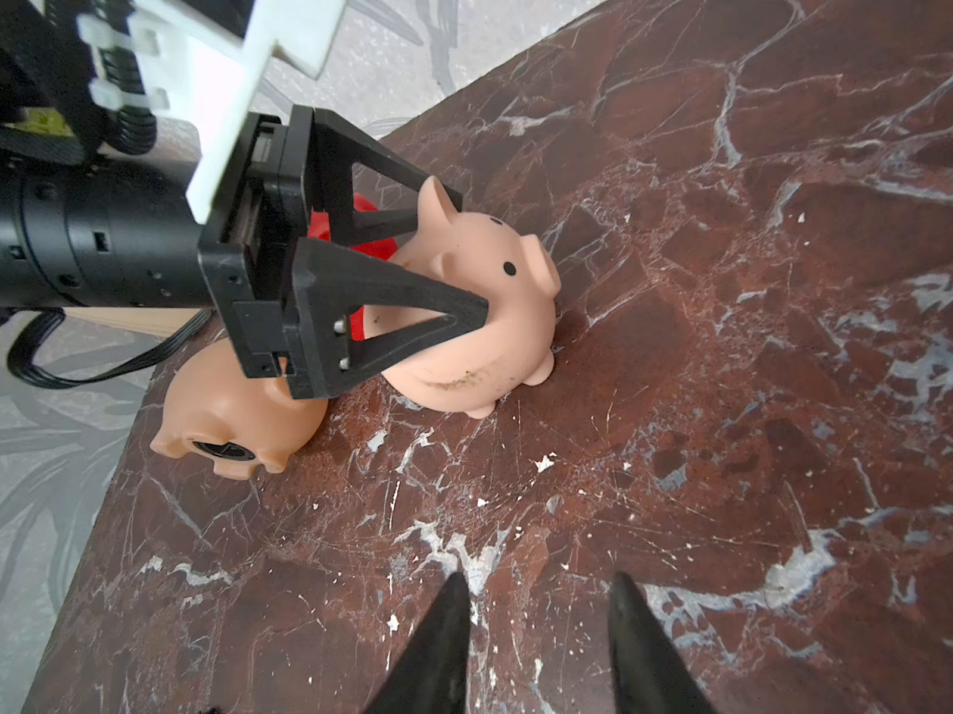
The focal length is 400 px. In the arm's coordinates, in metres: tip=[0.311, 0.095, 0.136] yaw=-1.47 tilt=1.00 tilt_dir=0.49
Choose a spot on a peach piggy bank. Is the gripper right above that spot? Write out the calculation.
Peach piggy bank: at (489, 322)
Going straight down, the gripper lands at: (669, 574)
Error right in the image ≈ -0.058 m
Error up in the image ≈ 0.108 m
Image right, in the arm's axes = (cos(yaw), sin(yaw)) = (cos(-1.47), sin(-1.47)) = (0.101, -0.995)
Image up, in the arm's axes = (-sin(yaw), cos(yaw)) = (0.995, 0.101)
Move = error right * image right + error up * image up = -0.058 * (0.101, -0.995) + 0.108 * (0.995, 0.101) = (0.102, 0.069) m
Goal = tip + move = (0.311, 0.095) + (0.102, 0.069) = (0.413, 0.164) m
Length of the move = sqrt(0.102^2 + 0.069^2) = 0.123 m
Lined up (within 0.02 m)? 0.123 >= 0.02, so no
